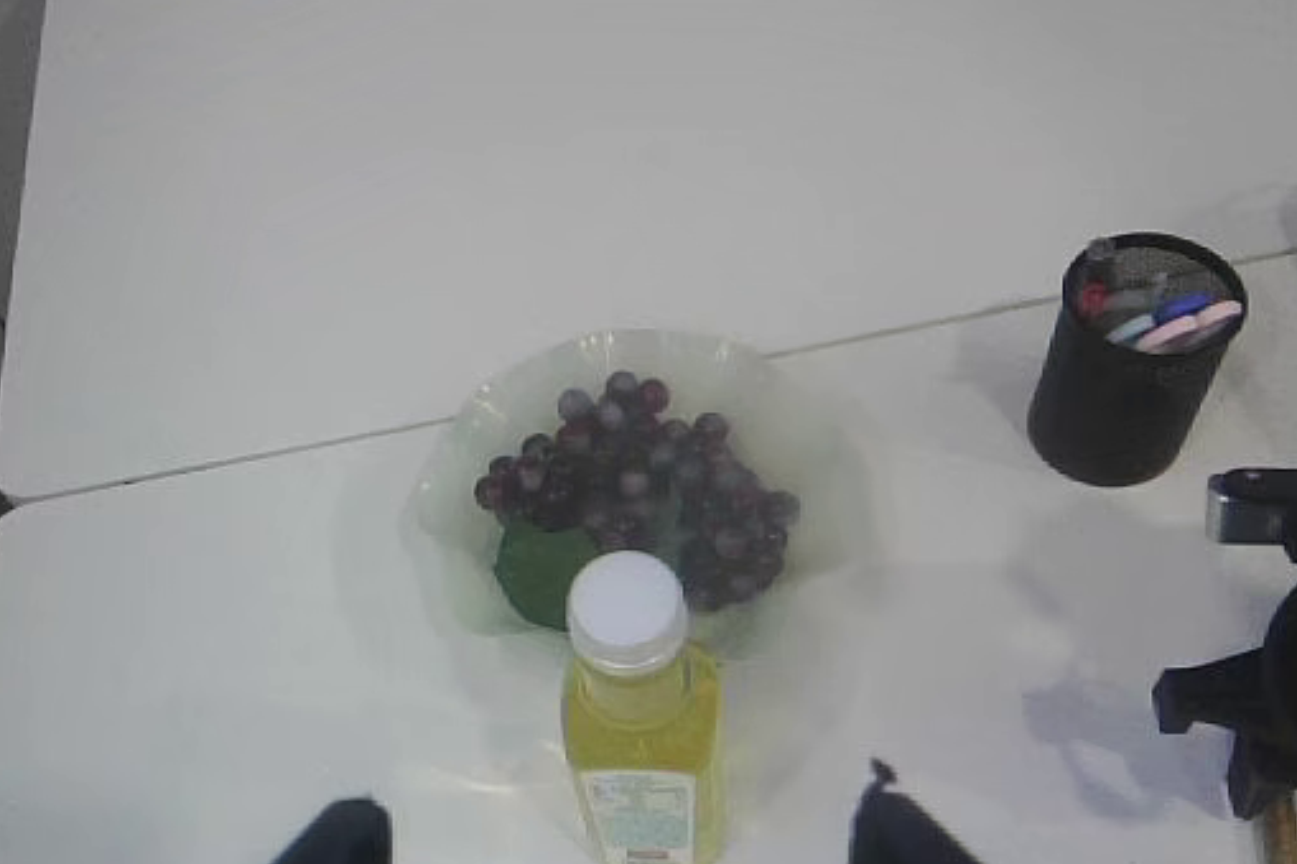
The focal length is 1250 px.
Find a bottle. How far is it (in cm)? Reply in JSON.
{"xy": [640, 727], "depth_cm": 45.7}
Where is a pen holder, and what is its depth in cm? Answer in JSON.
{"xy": [1132, 358], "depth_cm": 58.2}
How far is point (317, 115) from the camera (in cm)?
90.2
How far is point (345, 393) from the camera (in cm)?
75.6
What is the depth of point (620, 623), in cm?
41.5
